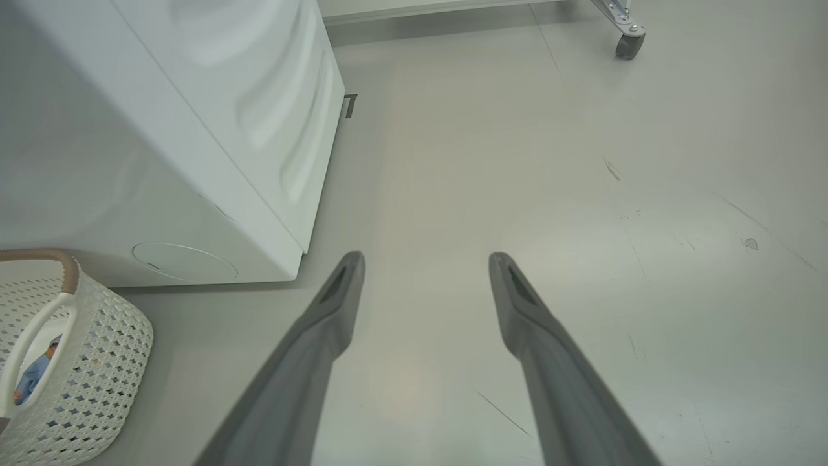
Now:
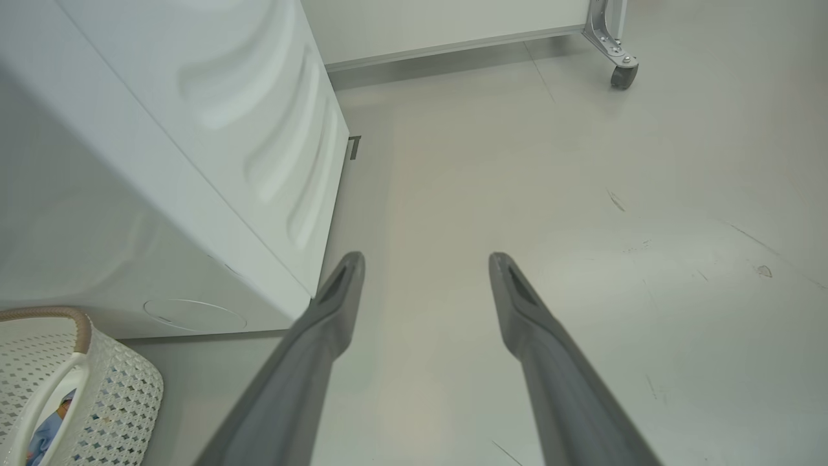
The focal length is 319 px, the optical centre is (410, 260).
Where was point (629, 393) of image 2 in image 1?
[609, 353]
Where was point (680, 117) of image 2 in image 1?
[682, 91]
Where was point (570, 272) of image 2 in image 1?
[562, 238]
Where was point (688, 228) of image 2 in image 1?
[680, 200]
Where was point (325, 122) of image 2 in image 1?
[320, 74]
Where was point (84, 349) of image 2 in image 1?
[71, 290]
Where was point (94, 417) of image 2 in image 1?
[83, 357]
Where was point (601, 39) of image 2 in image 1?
[610, 5]
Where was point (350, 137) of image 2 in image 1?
[346, 95]
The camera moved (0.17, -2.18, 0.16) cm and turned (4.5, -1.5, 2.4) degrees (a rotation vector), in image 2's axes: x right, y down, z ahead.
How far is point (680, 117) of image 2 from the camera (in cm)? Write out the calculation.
Same point in image 1: (682, 91)
Lens distortion: too large to triangulate
Depth ≈ 59.2 cm
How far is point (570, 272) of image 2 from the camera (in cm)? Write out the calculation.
Same point in image 1: (562, 238)
Lens distortion: small
Corrected for the turn = (562, 238) rotated by (-4.5, 1.5, -2.4) degrees = (571, 256)
Shift in y = 256 - 272 = -16 px
Pixels from centre = 256 - 260 = -4 px
Depth = (focal length × move down - pixels from centre × move ahead) / shift = (319 × (-2.18) - (-4) × 0.16) / (-16) = (-695.42 - (-0.64)) / (-16) = -694.78 / (-16) = 43.4 cm
